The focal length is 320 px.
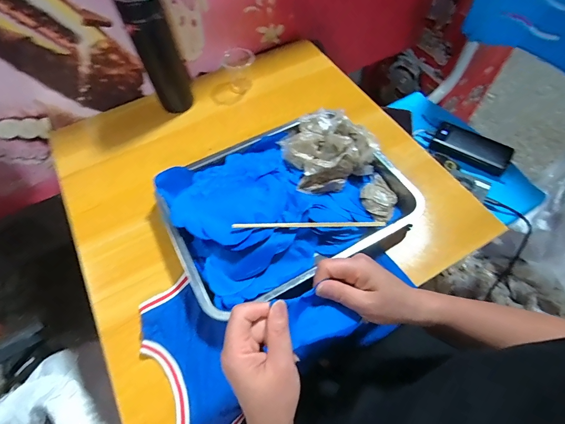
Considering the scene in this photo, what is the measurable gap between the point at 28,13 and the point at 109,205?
340 millimetres

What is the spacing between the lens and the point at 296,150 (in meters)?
0.525

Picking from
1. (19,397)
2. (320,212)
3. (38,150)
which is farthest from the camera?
(38,150)

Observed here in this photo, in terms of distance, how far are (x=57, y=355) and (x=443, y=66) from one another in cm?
163.4

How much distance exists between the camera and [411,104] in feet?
2.810

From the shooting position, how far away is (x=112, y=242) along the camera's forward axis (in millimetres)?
506

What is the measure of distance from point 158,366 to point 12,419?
362 millimetres

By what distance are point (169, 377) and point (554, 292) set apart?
1104 millimetres

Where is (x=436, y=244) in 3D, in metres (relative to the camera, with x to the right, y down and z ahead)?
(0.250, 0.054, 0.515)

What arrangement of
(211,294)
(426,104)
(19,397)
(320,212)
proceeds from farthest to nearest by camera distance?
(426,104)
(19,397)
(320,212)
(211,294)

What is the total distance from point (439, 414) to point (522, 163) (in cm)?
202.9

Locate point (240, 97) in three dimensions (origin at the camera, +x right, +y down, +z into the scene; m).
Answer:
(-0.092, -0.252, 0.698)

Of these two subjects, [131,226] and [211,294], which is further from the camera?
[131,226]

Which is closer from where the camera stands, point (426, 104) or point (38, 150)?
point (38, 150)

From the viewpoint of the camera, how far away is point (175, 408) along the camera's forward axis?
0.388 m

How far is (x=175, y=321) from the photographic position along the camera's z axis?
43.7 cm

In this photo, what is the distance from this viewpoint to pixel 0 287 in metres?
1.002

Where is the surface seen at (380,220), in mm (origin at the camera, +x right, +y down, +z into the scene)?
(155, 13, 501)

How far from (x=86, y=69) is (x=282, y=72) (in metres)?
0.399

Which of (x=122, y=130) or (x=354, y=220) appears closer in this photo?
(x=354, y=220)

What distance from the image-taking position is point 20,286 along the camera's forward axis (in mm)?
1034

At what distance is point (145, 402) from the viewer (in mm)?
394

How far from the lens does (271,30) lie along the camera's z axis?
81.2cm
